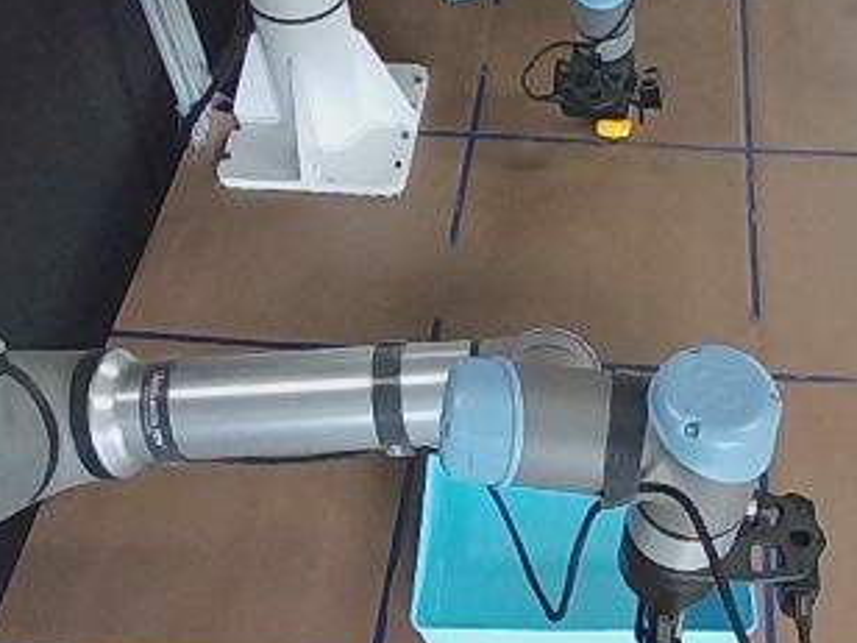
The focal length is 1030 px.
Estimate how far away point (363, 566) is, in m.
1.09
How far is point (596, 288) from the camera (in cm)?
131.7
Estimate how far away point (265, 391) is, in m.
0.71
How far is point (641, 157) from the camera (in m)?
1.46
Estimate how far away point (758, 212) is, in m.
1.40
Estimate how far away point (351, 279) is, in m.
1.32
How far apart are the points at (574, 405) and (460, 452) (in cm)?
7.1
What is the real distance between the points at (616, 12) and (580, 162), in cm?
27.4
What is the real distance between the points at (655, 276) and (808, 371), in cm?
23.4
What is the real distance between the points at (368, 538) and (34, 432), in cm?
48.3
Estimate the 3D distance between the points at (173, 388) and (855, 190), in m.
1.01
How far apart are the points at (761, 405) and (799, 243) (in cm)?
84.7
